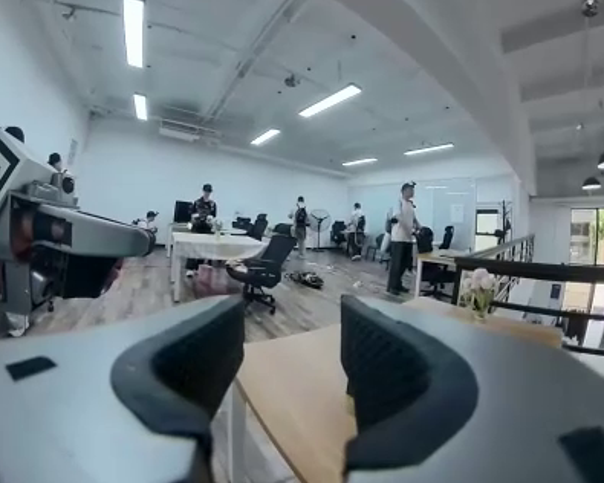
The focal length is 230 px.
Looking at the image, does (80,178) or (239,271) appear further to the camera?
(80,178)

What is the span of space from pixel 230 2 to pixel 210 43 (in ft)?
2.77

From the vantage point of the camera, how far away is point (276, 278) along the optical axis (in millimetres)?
2864

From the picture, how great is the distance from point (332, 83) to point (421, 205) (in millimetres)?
4025

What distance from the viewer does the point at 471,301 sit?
0.81m

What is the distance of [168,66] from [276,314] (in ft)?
13.33

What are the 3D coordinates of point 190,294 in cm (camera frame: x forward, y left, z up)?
(298.6, 148.5, -75.9)

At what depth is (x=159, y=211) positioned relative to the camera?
16.017ft

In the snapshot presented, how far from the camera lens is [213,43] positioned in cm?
227.5

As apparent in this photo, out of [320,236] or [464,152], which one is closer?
[464,152]

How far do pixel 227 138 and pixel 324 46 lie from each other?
139.46 inches

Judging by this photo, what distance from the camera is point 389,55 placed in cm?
259.7

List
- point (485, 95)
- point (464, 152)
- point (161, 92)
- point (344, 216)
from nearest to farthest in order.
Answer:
point (485, 95) → point (161, 92) → point (464, 152) → point (344, 216)

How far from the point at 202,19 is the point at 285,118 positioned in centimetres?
327.9

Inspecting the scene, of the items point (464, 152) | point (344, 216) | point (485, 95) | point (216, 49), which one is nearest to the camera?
point (485, 95)

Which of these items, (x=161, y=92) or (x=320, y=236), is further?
(x=320, y=236)

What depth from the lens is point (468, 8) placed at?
1229mm

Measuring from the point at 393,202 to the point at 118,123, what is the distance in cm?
748.9

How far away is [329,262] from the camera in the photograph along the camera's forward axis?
5.87m

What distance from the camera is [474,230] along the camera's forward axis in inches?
187.69

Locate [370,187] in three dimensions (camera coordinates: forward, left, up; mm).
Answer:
(6596, -2066, 1559)

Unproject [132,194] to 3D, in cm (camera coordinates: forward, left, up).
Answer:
(453.0, 394.4, 91.2)

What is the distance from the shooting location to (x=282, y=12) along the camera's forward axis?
1686 mm
